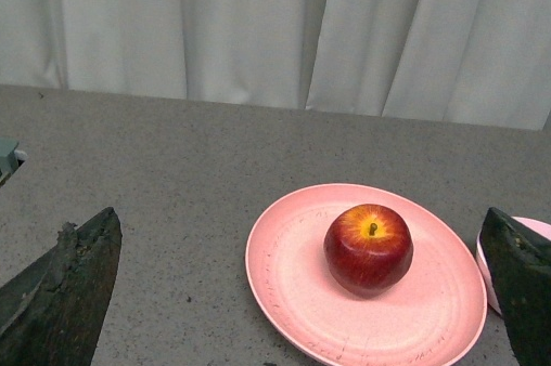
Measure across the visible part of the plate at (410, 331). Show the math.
True size ~ 22.3 cm
Opposite edges: (254, 225), (477, 337)
Size in pixels = sqrt((477 - 254)**2 + (337 - 225)**2) = 250 px
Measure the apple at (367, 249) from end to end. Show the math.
True size ~ 8.0 cm
Opposite edges: (329, 269), (408, 229)
Size in pixels = sqrt((408 - 329)**2 + (269 - 229)**2) = 89 px
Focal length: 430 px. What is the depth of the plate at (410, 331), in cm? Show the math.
Distance from the camera = focal length * true size / size in pixels = 430 * 22.3 / 250 = 38.4 cm
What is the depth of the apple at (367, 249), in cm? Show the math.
Distance from the camera = focal length * true size / size in pixels = 430 * 8.0 / 89 = 38.7 cm
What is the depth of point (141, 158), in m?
0.593
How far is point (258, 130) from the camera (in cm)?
66.4
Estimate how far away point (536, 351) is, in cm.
8.1
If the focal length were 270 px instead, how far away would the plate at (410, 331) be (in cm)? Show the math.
Distance from the camera = focal length * true size / size in pixels = 270 * 22.3 / 250 = 24.1 cm
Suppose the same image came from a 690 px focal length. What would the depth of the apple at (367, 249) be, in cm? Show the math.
Distance from the camera = focal length * true size / size in pixels = 690 * 8.0 / 89 = 62.0 cm
